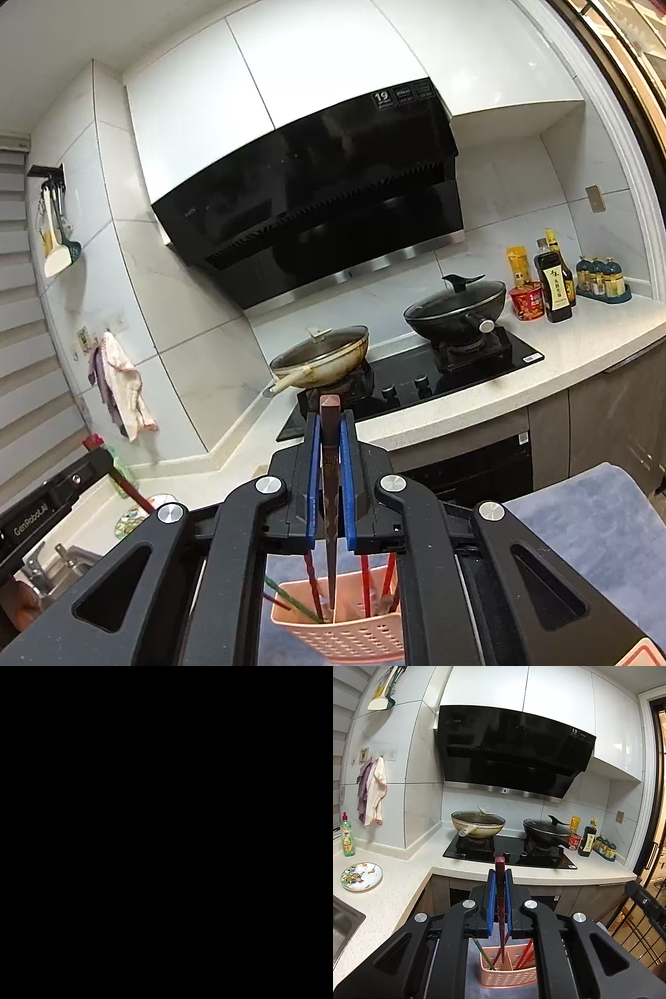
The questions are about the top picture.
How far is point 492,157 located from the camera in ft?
3.282

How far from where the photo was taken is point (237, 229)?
0.884 m

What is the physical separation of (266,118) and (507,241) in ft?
3.119

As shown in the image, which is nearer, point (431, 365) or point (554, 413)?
point (554, 413)

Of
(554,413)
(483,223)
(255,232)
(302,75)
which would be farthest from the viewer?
(483,223)

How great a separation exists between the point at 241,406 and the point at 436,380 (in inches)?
24.98

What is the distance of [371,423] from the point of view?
0.758m

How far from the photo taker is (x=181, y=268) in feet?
3.099

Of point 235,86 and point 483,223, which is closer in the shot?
point 235,86

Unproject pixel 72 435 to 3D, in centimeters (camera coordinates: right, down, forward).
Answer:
(-90.2, 34.2, 78.3)

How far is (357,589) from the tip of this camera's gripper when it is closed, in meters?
0.279

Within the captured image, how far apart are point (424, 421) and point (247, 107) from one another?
3.145 ft

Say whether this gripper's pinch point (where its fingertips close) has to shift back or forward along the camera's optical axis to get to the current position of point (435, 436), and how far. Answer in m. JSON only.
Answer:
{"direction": "forward", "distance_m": 0.525}

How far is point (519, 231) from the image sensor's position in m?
1.049

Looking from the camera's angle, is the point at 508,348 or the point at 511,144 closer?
the point at 508,348

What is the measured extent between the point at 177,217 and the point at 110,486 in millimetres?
915

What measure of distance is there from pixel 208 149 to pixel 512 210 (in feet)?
3.586

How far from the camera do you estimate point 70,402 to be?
2.687 ft

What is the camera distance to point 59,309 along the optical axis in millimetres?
775

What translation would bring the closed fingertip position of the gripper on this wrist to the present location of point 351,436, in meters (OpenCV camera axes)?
(0.005, -0.009, -0.031)

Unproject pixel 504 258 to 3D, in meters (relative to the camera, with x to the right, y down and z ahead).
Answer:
(0.664, -0.294, 1.084)

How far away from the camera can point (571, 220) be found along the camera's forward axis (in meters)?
0.991

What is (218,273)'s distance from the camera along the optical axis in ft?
3.555

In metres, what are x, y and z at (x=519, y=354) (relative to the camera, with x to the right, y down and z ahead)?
(0.505, 0.052, 0.753)

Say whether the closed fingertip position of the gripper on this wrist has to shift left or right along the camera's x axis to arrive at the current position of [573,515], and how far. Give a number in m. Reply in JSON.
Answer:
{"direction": "right", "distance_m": 0.353}

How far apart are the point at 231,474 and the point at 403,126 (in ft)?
3.330

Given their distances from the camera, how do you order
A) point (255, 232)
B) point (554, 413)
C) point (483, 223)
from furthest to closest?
point (483, 223) > point (255, 232) > point (554, 413)
